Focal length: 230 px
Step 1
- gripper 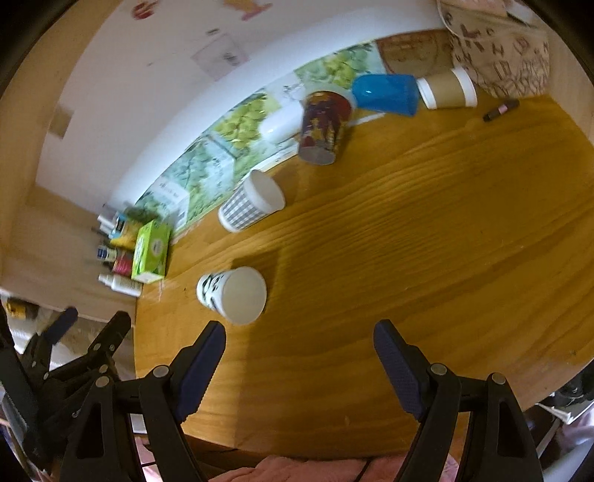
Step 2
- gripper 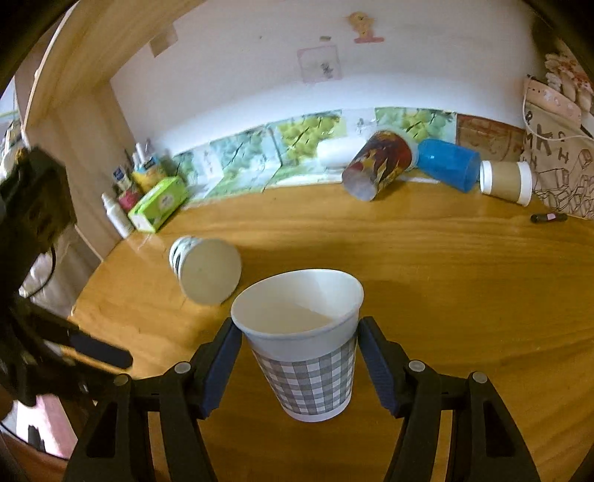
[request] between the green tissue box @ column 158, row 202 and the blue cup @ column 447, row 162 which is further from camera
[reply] the green tissue box
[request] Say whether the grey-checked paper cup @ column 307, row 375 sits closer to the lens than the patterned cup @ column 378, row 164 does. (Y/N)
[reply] Y
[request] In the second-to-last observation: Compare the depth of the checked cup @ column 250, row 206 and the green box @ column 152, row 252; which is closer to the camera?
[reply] the checked cup
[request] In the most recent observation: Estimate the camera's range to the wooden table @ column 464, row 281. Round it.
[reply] around 19 centimetres
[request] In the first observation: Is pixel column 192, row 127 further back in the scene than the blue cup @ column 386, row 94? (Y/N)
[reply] Y
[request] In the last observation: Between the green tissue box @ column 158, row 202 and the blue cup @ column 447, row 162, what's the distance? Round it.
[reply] around 55 centimetres
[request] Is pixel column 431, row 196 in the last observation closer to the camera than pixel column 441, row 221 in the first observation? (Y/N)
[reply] N
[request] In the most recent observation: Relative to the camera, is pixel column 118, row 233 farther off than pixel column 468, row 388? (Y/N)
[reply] Y
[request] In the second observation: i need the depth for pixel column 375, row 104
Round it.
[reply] around 32 centimetres
